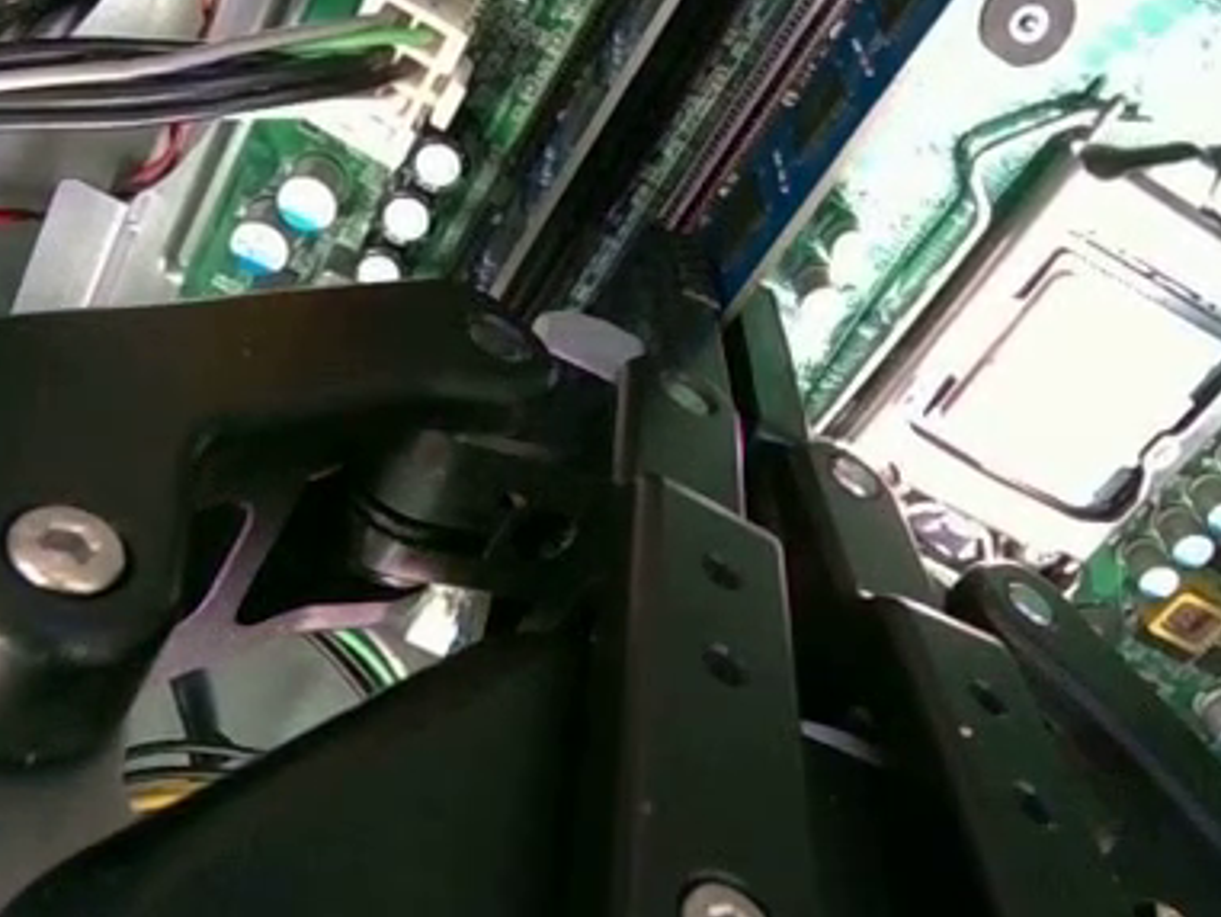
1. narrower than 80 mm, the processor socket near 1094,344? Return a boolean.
True
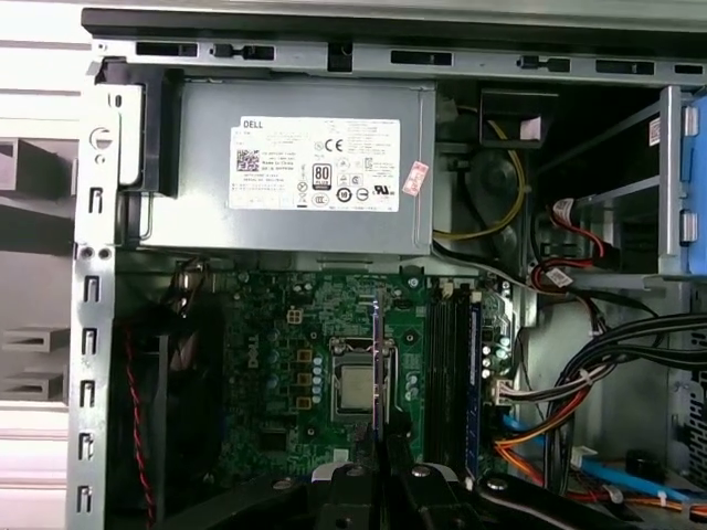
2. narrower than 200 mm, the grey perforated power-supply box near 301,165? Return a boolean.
True
